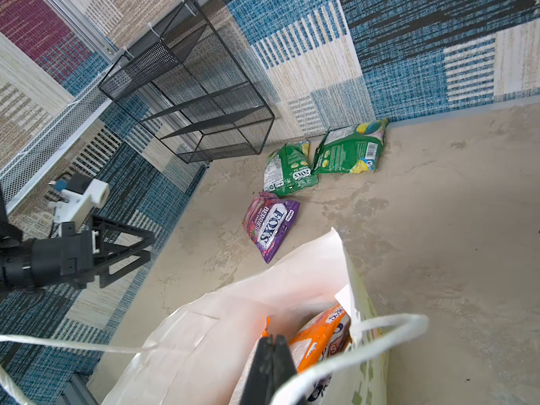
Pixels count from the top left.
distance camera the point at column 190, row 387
about 24.4 cm

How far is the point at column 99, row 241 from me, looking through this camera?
about 31.9 cm

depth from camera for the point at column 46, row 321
about 65.7 cm

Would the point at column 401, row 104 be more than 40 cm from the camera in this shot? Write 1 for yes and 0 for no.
1

